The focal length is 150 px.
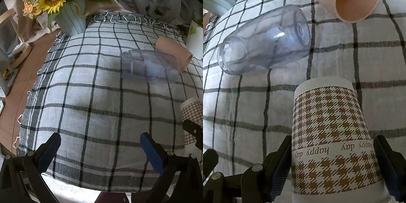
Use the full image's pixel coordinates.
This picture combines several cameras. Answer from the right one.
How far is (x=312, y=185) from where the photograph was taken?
73 millimetres

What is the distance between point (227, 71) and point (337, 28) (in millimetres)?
160

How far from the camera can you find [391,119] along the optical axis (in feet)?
0.42

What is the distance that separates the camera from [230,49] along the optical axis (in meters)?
0.17

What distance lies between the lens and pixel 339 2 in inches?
6.75

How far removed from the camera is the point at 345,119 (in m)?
0.09

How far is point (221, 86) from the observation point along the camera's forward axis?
9.52 inches

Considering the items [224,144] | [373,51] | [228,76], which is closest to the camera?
[373,51]

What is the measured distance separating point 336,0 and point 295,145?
0.628 ft

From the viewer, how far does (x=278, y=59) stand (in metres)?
0.17

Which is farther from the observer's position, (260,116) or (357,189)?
(260,116)

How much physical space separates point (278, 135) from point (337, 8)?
6.97 inches

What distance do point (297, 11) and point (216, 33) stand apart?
30.3 cm

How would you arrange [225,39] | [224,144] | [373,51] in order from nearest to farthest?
[373,51] → [225,39] → [224,144]

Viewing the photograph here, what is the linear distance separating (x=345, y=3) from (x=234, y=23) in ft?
0.84

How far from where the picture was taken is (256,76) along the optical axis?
0.21m

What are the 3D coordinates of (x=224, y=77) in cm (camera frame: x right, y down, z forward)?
(-14.9, -4.2, 24.6)

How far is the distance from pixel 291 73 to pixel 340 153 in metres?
0.13

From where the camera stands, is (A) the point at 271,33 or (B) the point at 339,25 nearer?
(A) the point at 271,33

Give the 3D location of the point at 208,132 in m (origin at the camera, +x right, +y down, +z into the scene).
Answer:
(-0.176, 0.055, 0.230)

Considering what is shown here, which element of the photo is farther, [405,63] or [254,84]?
[254,84]

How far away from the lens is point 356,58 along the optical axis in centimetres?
16.0

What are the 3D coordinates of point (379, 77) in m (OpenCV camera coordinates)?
(0.078, -0.025, 0.144)
